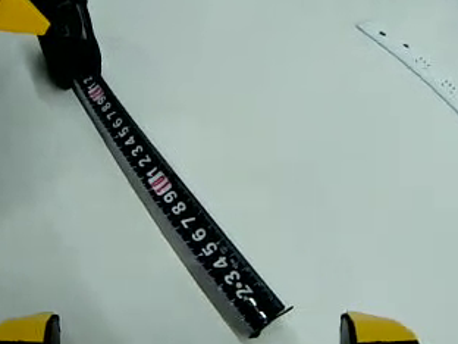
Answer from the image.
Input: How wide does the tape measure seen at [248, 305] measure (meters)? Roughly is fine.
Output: 0.03m
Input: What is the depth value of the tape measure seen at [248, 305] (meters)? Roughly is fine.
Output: The camera is 0.15m from the tape measure seen at [248, 305].
